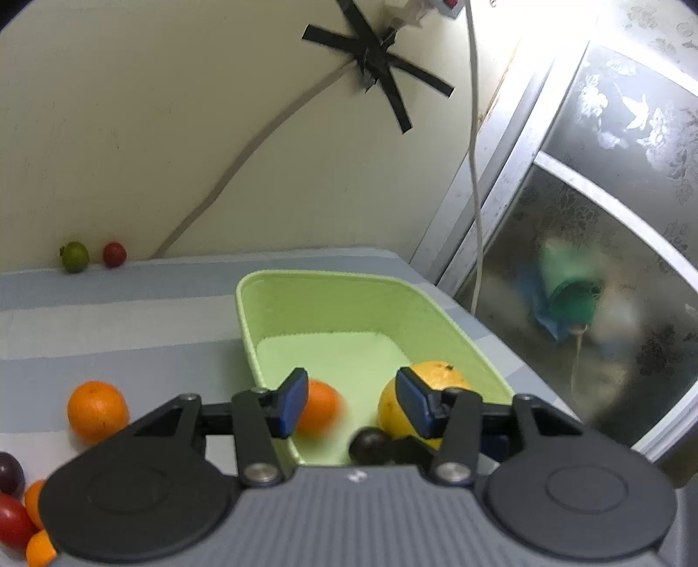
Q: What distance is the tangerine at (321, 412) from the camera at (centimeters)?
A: 18.1
